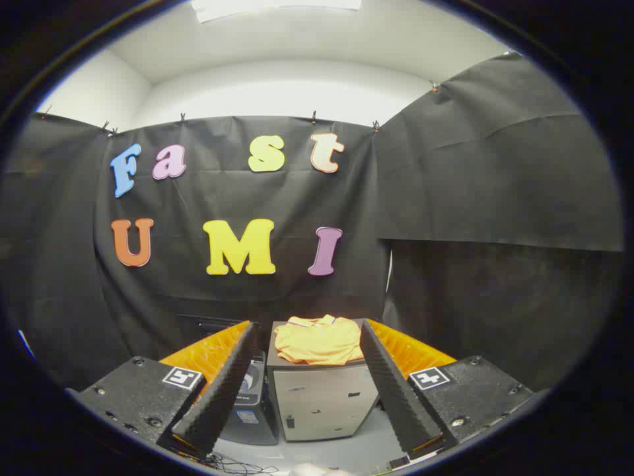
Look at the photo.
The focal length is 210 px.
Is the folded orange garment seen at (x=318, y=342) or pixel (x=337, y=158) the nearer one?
folded orange garment seen at (x=318, y=342)
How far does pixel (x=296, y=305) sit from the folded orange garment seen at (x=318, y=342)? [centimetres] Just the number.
56.2
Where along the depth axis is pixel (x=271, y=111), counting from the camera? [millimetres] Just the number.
1030
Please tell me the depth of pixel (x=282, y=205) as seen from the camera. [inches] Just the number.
41.8
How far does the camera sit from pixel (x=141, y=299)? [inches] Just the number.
35.5
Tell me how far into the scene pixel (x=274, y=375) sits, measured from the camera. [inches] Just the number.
18.9
